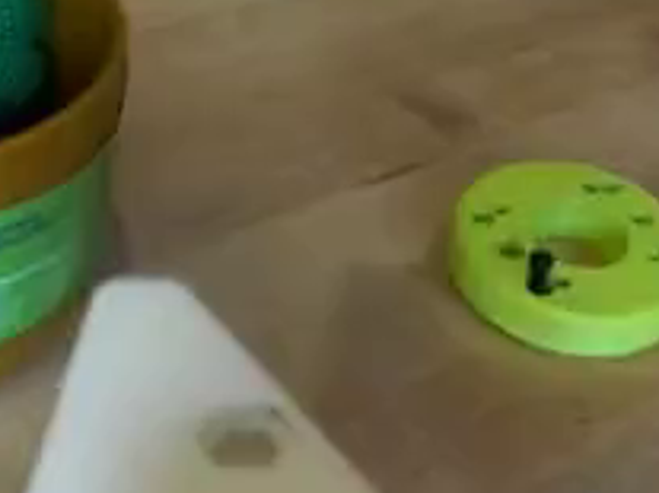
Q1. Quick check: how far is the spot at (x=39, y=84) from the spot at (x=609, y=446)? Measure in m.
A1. 0.216m

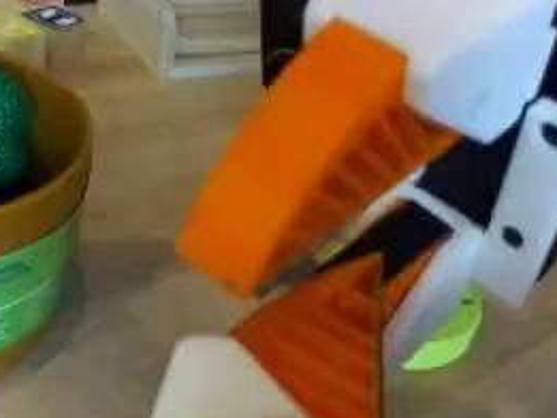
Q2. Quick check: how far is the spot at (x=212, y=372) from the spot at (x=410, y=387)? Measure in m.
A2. 0.275m

